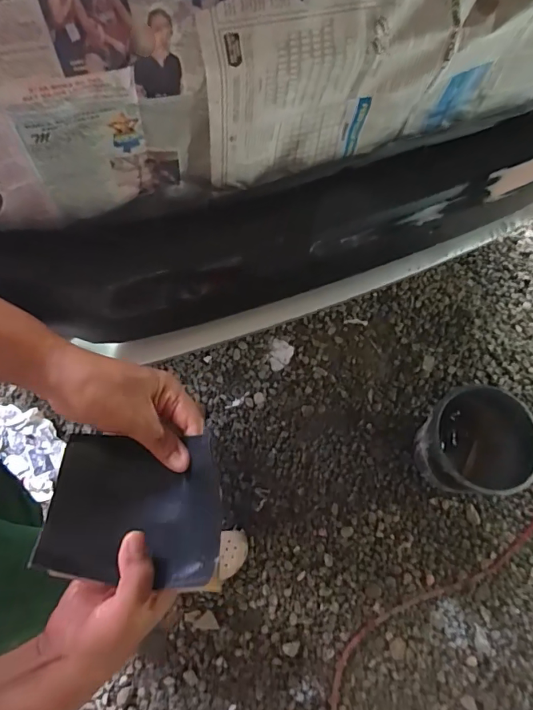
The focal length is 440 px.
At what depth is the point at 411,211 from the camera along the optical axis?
0.634 metres

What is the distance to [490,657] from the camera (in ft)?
3.620

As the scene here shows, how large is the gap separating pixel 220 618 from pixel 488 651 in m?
0.670

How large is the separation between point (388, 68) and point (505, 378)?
1159 millimetres

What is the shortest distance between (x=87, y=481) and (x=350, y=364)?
111.4cm

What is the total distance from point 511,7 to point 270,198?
1.051ft

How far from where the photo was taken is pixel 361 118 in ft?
1.746

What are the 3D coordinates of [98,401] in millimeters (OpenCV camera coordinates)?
(-129, 36, 340)

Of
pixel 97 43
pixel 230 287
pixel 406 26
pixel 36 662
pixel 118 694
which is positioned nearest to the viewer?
pixel 36 662

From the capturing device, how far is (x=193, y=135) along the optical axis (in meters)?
0.468

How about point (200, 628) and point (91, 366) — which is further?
point (200, 628)

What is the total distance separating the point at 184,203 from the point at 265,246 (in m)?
0.117

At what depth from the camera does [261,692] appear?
107.5cm

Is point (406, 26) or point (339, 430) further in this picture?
point (339, 430)

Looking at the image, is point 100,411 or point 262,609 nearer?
point 100,411

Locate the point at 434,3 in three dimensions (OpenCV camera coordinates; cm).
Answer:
(16.8, -35.2, 44.2)

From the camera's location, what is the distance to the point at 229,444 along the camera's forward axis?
4.220ft

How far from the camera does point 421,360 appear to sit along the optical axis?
1410mm

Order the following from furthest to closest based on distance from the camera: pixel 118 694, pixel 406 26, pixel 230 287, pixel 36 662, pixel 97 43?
pixel 118 694 → pixel 230 287 → pixel 406 26 → pixel 97 43 → pixel 36 662

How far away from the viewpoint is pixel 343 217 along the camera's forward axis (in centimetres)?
61.0

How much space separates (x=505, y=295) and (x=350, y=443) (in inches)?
30.11

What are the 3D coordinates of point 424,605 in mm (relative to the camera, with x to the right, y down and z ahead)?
(406, 643, 1150)

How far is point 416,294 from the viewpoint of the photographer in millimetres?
1480
